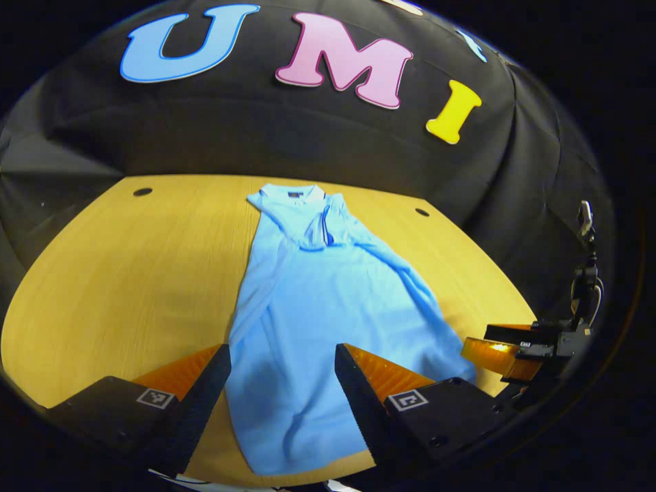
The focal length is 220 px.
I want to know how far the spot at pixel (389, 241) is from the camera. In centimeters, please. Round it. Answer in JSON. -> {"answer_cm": 44}
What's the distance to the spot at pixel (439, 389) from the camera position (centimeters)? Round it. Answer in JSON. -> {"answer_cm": 7}
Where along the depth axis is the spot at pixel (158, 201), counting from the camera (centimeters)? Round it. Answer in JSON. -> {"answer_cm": 36}
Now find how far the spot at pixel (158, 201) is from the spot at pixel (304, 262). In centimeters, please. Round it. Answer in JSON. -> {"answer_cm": 35}
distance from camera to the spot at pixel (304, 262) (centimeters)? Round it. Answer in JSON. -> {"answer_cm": 32}
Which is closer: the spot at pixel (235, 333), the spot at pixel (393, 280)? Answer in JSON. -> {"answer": "spot at pixel (235, 333)"}
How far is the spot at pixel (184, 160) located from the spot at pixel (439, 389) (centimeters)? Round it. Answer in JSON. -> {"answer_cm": 68}
